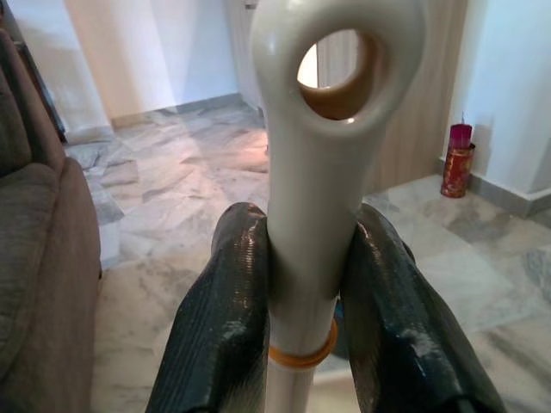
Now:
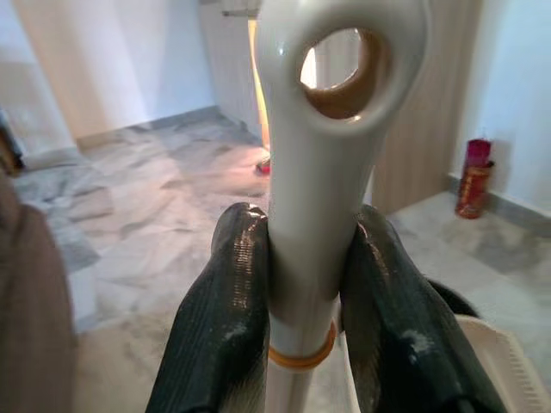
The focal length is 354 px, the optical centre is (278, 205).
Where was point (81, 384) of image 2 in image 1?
[103, 304]
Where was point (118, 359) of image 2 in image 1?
[133, 289]
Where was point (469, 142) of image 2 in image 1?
[452, 127]
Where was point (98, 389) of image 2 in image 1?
[116, 308]
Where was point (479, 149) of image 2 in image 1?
[460, 132]
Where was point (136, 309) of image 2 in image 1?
[151, 254]
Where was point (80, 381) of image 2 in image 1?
[103, 302]
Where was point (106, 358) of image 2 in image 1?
[124, 288]
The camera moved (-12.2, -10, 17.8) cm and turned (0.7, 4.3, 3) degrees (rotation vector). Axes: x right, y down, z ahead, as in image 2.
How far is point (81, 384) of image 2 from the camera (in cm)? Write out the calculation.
In image 1: (103, 304)
Lens distortion: small
Corrected for the turn = (103, 304) rotated by (-0.7, -4.3, -3) degrees = (74, 323)
Disparity in y = 323 − 384 = -61 px
Pixels from centre = 323 − 205 = 118 px
Depth = (focal length × move down − pixels from centre × move ahead) / disparity = (354 × (-10) − 118 × 17.8) / (-61) = (-3540 − 2100.4) / (-61) = -5640.4 / (-61) = 92.5 cm
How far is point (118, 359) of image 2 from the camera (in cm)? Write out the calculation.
In image 1: (133, 289)
Lens distortion: small
Corrected for the turn = (133, 289) rotated by (-0.7, -4.3, -3) degrees = (105, 305)
Disparity in y = 305 − 359 = -54 px
Pixels from centre = 305 − 205 = 100 px
Depth = (focal length × move down − pixels from centre × move ahead) / disparity = (354 × (-10) − 100 × 17.8) / (-54) = (-3540 − 1780) / (-54) = -5320 / (-54) = 98.5 cm
